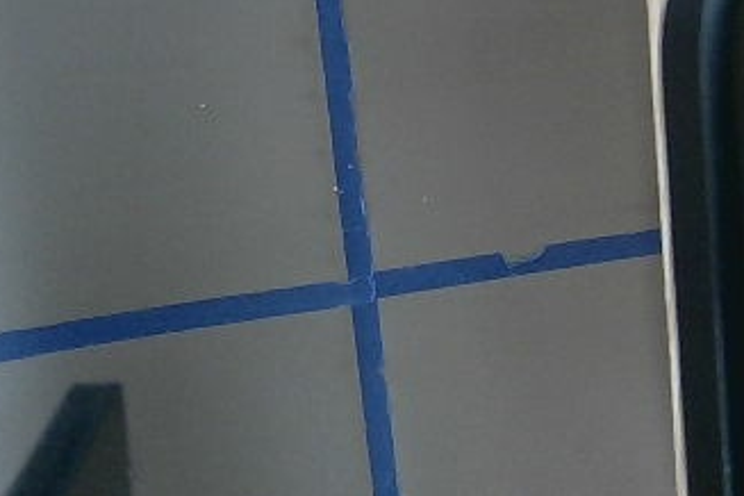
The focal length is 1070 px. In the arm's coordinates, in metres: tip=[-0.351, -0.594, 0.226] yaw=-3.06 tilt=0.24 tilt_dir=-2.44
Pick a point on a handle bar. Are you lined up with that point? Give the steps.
Handle bar: pixel (713, 299)
Where the gripper would land: (292, 224)
Offset right in the picture ≈ 0.030 m
Offset up in the picture ≈ 0.022 m (as if seen from straight overhead; perspective puts the point's pixel below the landing spot)
Picture right, in the arm's axes = (cos(yaw), sin(yaw)) = (cos(-3.06), sin(-3.06)) = (-0.997, -0.082)
Picture up, in the arm's axes = (-sin(yaw), cos(yaw)) = (0.082, -0.997)
Move = offset right × picture right + offset up × picture up = 0.030 × (-0.997, -0.082) + 0.022 × (0.082, -0.997) = (-0.028, -0.024) m
Goal = tip + move = (-0.351, -0.594) + (-0.028, -0.024) = (-0.379, -0.618) m
Distance to move = √((-0.028)² + (-0.024)²) = 0.037 m
Lined up (within 0.02 m)? 0.037 ≥ 0.02, so no
